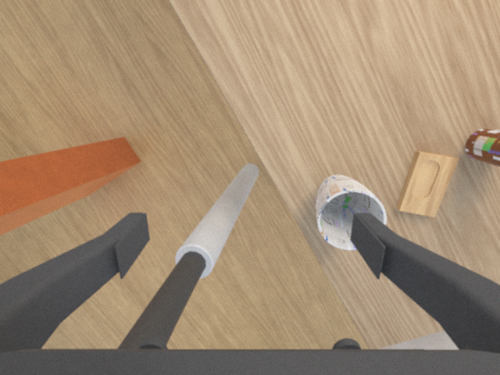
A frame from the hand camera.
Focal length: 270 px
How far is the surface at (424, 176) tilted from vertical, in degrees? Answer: 90
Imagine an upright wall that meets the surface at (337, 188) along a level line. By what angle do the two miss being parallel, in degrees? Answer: 1
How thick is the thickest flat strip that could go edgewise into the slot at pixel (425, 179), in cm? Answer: 3.2
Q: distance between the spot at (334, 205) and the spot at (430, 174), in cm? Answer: 17.3
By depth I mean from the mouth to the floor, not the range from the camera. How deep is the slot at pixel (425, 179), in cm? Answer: 0.4
